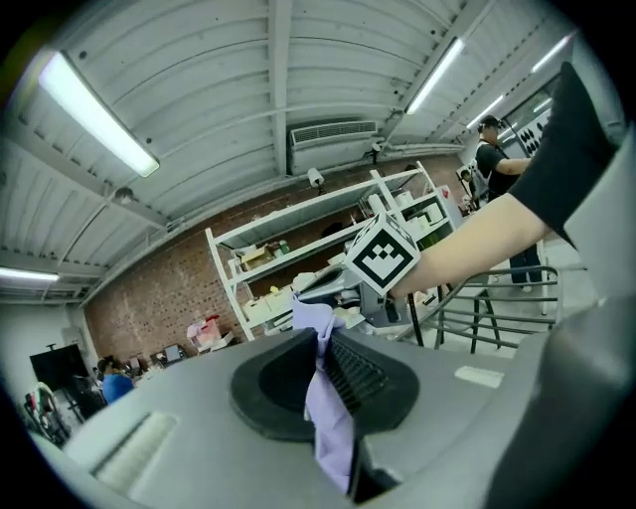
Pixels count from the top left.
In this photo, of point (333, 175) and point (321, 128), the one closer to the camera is point (321, 128).
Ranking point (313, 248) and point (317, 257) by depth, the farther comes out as point (317, 257).
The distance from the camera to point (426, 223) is 1.7 m.
